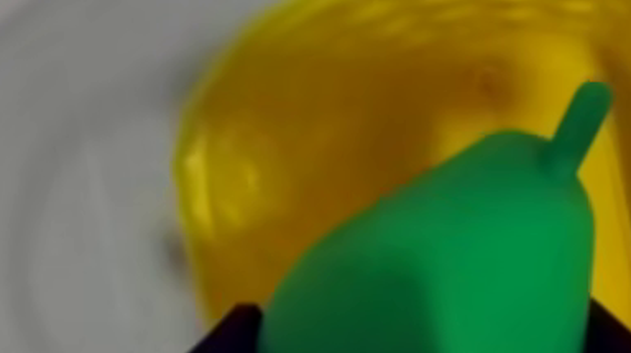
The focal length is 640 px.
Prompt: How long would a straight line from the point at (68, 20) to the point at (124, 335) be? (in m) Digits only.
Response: 0.214

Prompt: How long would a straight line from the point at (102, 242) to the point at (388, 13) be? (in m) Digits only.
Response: 0.255

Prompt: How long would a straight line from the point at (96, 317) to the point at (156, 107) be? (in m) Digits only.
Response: 0.146

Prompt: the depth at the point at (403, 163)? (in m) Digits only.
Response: 0.302

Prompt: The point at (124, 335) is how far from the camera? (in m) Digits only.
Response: 0.390

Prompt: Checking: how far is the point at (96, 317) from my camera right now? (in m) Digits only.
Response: 0.400

